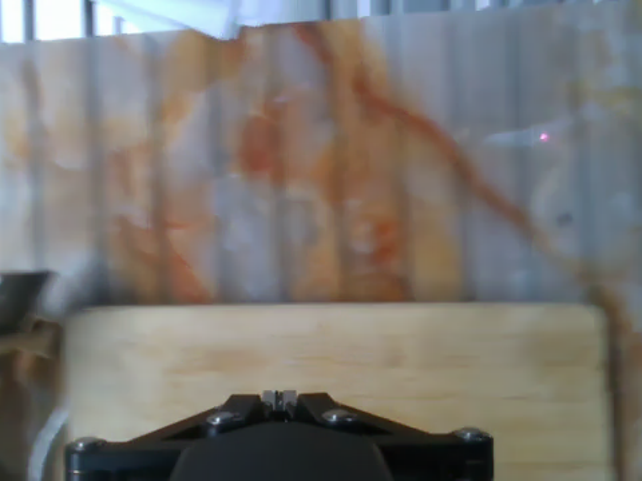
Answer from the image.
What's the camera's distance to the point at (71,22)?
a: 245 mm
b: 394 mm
b: 394 mm
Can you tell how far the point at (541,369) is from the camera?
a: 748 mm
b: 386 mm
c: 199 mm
b: 386 mm
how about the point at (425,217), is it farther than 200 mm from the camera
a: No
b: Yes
b: Yes
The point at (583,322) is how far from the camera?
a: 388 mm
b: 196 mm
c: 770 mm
a: 388 mm
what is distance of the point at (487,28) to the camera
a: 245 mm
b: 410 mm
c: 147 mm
b: 410 mm
